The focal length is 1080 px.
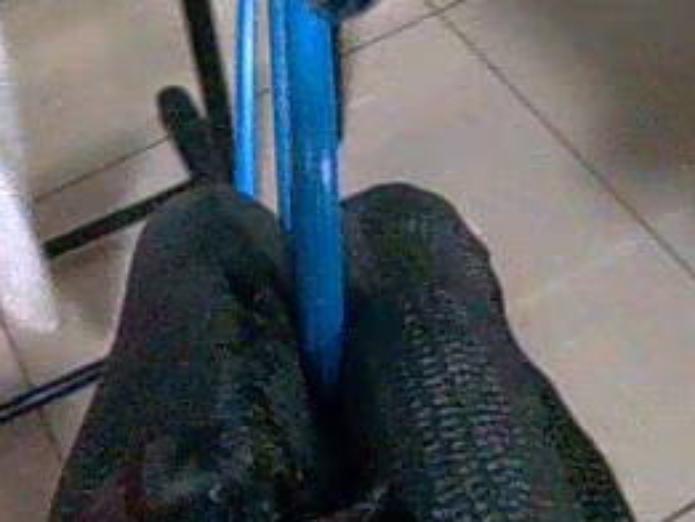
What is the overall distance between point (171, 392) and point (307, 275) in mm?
15

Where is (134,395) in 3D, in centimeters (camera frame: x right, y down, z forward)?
(-1.3, 0.8, 6.7)

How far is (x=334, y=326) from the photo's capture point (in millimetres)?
76

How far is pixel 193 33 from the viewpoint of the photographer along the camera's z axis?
2.376 feet

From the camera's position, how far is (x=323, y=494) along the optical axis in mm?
66

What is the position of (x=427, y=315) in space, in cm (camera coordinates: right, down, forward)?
(0.5, 0.3, 7.3)

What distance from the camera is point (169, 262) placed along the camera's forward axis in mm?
76

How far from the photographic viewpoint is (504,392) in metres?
0.068

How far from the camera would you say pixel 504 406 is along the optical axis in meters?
0.067

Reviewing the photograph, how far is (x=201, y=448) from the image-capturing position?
61mm

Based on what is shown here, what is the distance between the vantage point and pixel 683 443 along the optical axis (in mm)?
870

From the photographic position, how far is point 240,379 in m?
0.066

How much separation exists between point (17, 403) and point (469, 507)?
2.838ft

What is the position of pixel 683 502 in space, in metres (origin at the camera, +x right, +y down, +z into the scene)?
(0.245, 0.176, 0.849)
